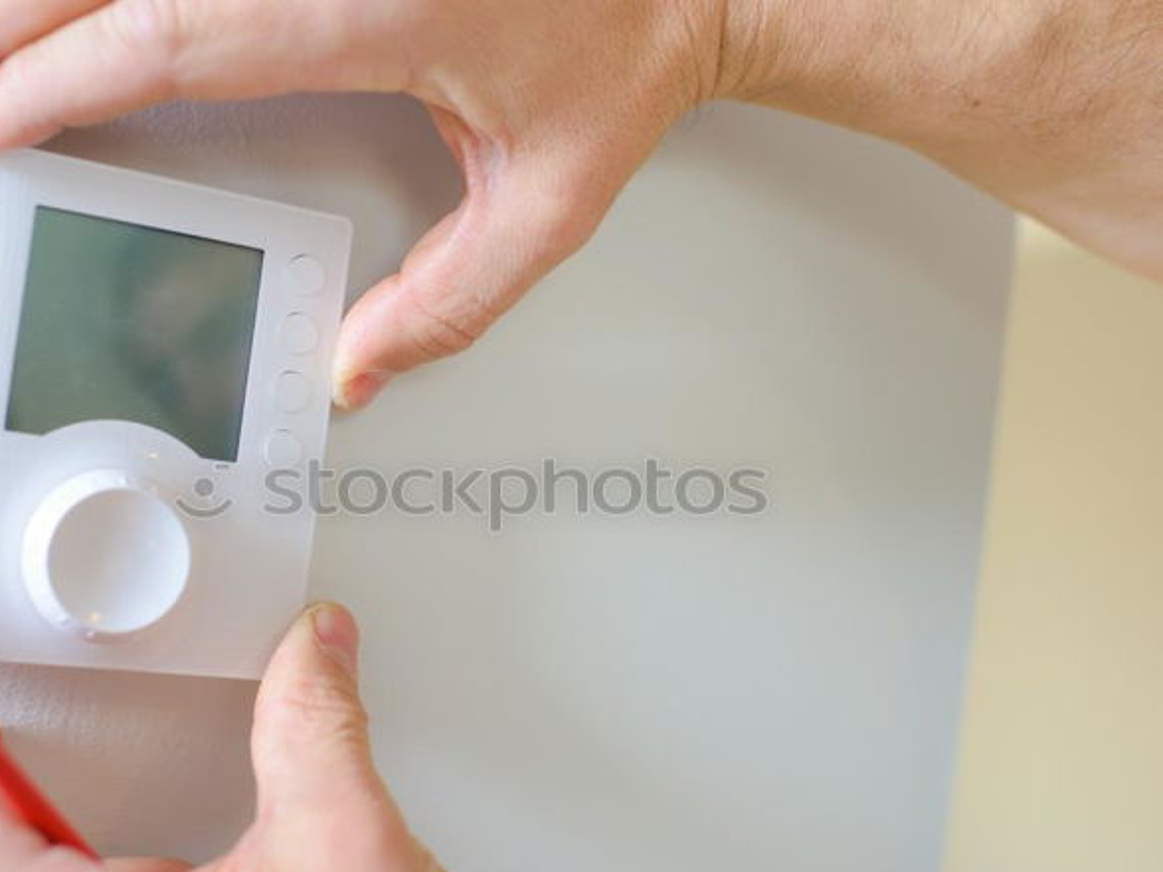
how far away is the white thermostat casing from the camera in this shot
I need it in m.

0.395 meters

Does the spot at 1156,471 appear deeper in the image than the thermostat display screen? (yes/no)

Yes

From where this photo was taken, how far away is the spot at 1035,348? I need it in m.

0.587 meters

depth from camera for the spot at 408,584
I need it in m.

0.449 meters

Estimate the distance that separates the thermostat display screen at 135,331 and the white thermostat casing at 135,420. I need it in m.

0.019 meters

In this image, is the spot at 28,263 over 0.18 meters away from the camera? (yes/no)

Yes

